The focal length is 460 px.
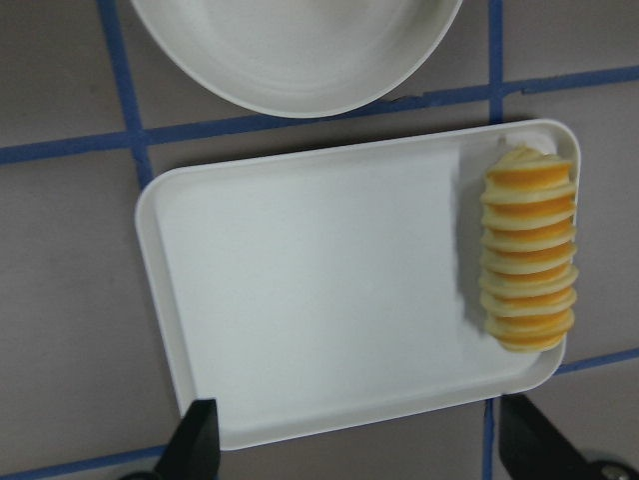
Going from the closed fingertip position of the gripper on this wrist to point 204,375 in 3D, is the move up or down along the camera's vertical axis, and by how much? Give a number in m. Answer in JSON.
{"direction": "down", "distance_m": 0.044}

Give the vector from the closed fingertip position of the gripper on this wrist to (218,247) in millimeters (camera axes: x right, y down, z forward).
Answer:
(-83, -52, 161)

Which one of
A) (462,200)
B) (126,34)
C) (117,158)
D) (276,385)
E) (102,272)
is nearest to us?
(126,34)

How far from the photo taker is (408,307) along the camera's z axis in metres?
0.36

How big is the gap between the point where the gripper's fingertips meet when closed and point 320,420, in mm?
235

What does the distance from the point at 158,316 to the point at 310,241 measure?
0.12 metres

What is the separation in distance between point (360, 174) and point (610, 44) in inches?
7.68

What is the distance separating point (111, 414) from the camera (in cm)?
35.0

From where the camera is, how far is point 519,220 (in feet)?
1.00

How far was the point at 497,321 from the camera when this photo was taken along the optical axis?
0.34m

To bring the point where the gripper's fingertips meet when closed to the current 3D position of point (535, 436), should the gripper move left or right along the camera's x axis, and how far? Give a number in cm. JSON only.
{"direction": "right", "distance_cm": 4.4}

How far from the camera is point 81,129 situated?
0.937 ft

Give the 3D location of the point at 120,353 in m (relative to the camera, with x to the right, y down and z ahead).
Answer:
(-0.146, 0.082, 0.336)

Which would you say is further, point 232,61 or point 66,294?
point 66,294

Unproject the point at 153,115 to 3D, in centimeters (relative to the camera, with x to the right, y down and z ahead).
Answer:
(-10.5, -7.8, 29.0)

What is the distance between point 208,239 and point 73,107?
0.11 metres

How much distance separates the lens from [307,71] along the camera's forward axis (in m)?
0.29

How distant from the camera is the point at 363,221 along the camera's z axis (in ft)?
1.08

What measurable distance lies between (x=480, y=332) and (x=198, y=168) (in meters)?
0.25

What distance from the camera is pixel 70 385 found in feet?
1.11

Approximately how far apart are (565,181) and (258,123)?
0.21m

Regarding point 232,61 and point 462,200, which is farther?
point 462,200

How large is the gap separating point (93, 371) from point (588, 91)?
0.41 meters

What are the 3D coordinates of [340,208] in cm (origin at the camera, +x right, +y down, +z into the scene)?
(1.4, -2.2, 32.5)

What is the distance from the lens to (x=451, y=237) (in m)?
0.34

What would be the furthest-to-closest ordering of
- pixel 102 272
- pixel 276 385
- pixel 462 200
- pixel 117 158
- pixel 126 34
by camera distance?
pixel 276 385 → pixel 462 200 → pixel 102 272 → pixel 117 158 → pixel 126 34

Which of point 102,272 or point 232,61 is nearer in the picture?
point 232,61
